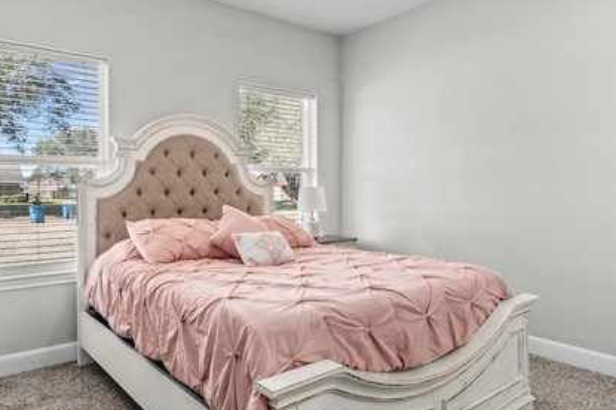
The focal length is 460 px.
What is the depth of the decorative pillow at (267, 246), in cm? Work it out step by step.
Edge pixels: (236, 250), (291, 248)
Actual span ≈ 32.2 cm
Span in pixels = √((291 − 236)² + (250 − 248)²) = 55 px
Depth = focal length × actual span / span in pixels = 460 × 32.2 / 55 = 269.3 cm
